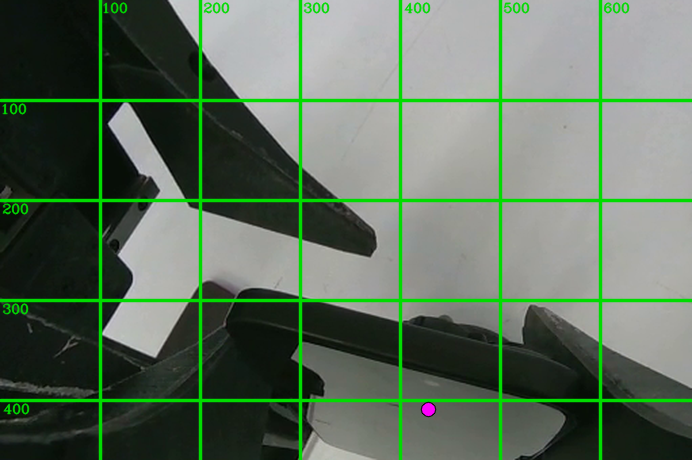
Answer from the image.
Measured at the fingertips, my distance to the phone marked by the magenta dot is 4 centimeters.
